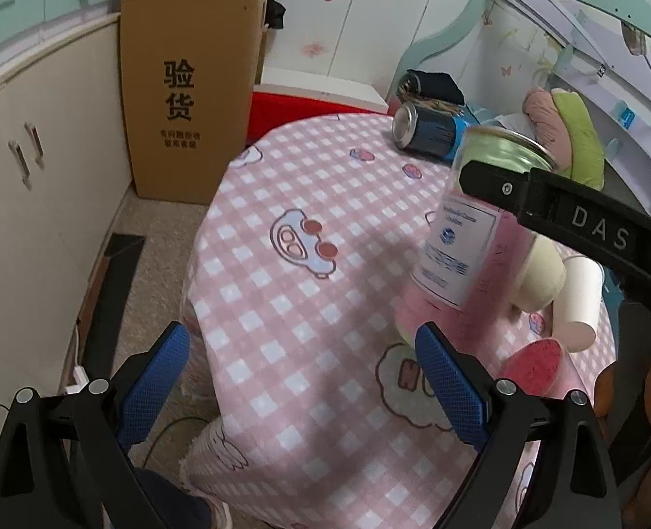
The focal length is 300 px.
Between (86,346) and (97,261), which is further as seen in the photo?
(97,261)

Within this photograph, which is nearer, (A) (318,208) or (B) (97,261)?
(A) (318,208)

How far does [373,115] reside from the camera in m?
0.424

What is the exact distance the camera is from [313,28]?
46.25 inches

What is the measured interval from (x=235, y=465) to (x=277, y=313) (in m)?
0.112

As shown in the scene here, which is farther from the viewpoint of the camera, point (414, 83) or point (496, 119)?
point (496, 119)

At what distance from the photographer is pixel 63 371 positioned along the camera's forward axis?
563mm

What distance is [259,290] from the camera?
19.6 centimetres

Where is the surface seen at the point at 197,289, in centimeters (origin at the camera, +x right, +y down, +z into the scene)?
(-8.4, 1.8, 18.4)

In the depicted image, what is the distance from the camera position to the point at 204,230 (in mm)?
214

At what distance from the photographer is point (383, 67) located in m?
1.399

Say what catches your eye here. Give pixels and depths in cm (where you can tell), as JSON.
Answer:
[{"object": "tall cardboard box", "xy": [190, 95], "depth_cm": 76.7}, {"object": "cream cabinets", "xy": [11, 201]}, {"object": "white paper cup", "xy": [581, 303]}, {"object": "round table", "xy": [302, 230], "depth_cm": 24.0}]

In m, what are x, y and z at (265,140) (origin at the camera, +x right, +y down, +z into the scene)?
(-0.065, -0.137, 0.306)

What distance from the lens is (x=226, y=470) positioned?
177mm

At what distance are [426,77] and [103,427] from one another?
1692mm

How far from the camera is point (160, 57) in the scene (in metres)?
0.632

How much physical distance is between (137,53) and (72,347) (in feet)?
3.031

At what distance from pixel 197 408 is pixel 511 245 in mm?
844
